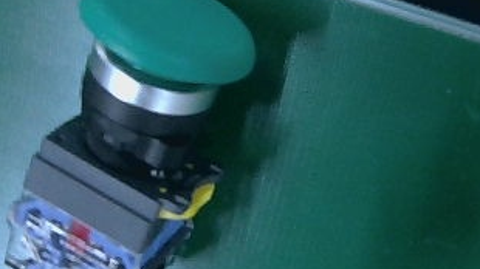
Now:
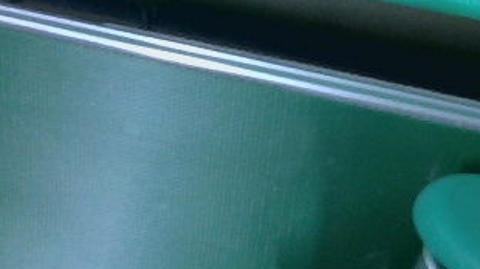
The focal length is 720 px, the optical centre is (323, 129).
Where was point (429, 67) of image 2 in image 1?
out of view
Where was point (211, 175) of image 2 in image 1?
hidden
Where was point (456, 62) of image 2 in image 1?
out of view
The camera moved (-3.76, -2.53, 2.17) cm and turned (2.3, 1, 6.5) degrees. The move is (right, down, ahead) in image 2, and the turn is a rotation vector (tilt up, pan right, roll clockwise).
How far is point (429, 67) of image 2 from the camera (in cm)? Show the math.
In image 1: out of view, so can't triangulate
Estimated depth ≈ 21.5 cm
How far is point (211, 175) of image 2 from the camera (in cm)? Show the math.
In image 1: hidden, so can't triangulate
Estimated depth ≈ 16.1 cm
